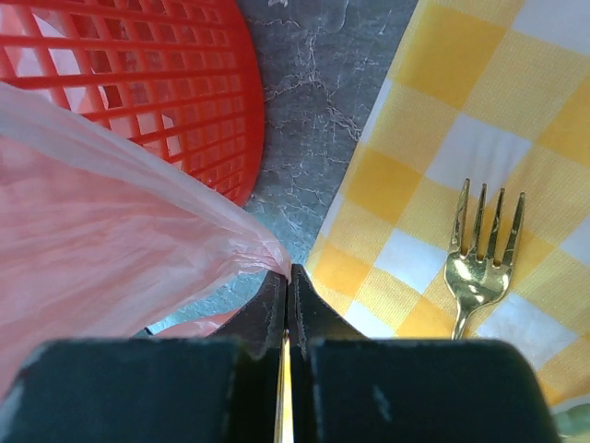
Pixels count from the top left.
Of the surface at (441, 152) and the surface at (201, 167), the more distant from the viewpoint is the surface at (201, 167).
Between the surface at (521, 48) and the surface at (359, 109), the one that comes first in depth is the surface at (521, 48).
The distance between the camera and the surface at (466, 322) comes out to 15cm.
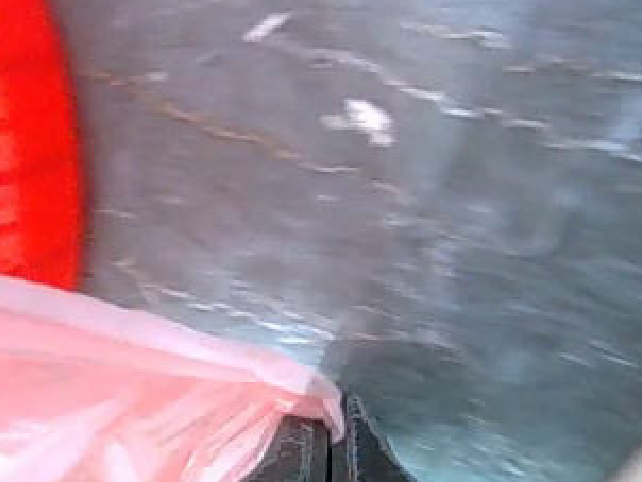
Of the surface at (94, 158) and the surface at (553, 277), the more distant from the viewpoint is the surface at (94, 158).
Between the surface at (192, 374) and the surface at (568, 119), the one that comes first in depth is the surface at (568, 119).
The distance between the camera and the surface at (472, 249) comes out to 13cm.
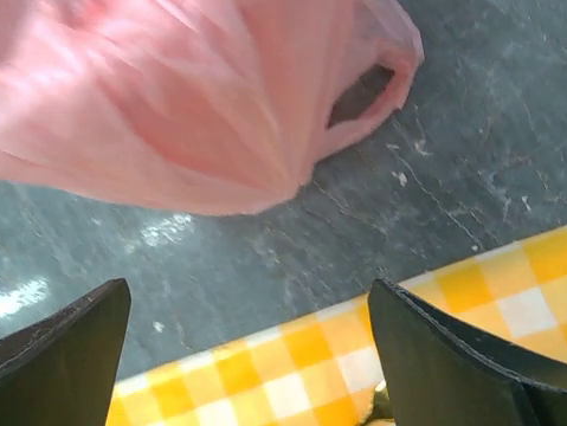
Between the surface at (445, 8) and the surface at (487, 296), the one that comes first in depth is the surface at (487, 296).
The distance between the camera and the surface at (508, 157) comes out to 30cm.
